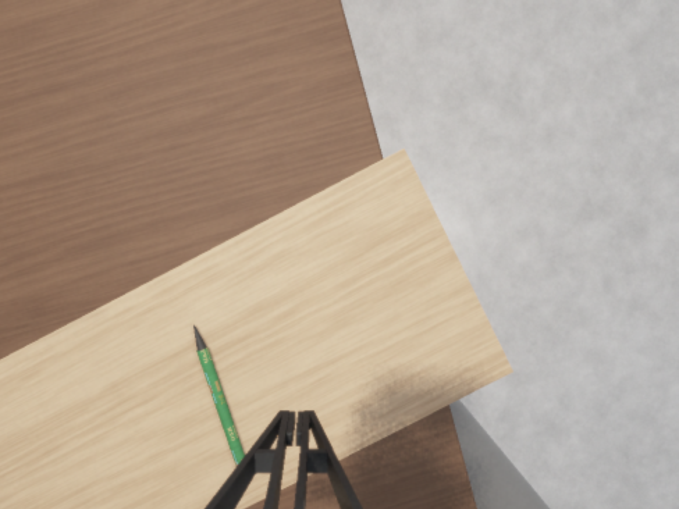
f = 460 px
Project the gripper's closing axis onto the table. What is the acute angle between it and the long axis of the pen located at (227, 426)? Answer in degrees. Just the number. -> 73
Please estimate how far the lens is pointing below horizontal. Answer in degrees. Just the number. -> 84
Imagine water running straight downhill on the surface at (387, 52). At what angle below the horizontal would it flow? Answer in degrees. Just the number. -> 0
